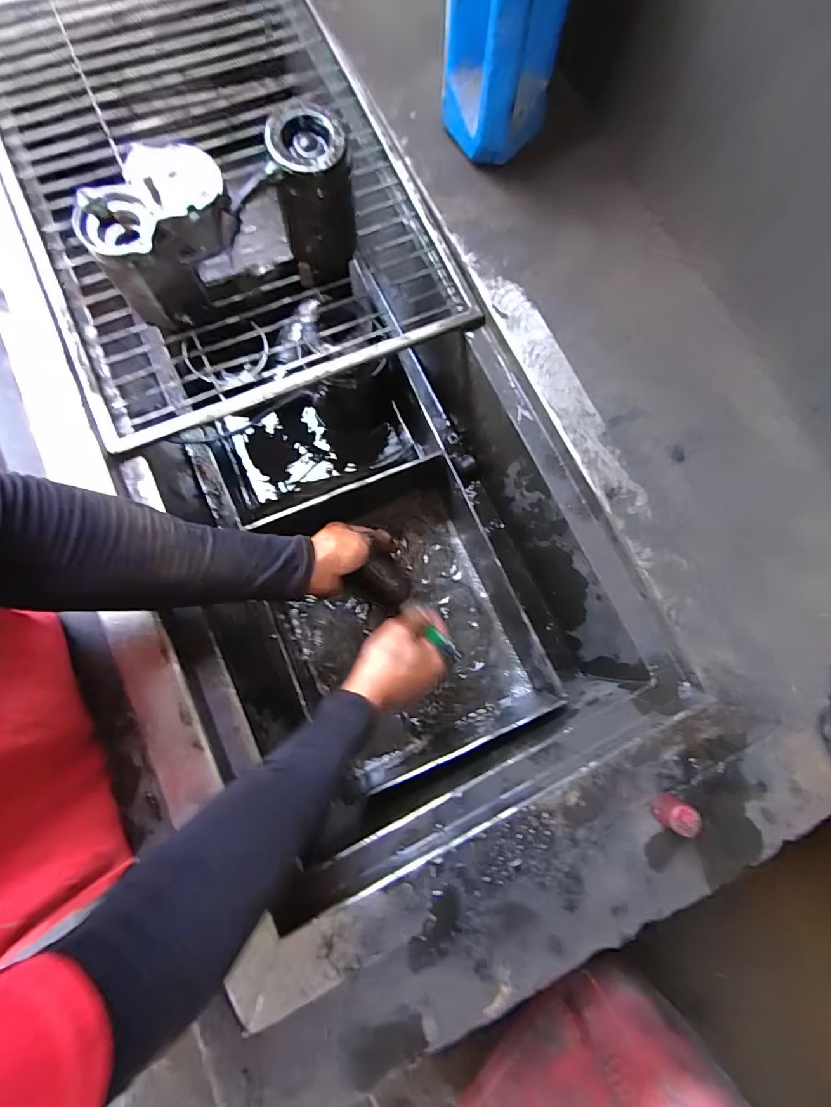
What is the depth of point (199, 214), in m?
0.40
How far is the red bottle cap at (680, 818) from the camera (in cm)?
37.5
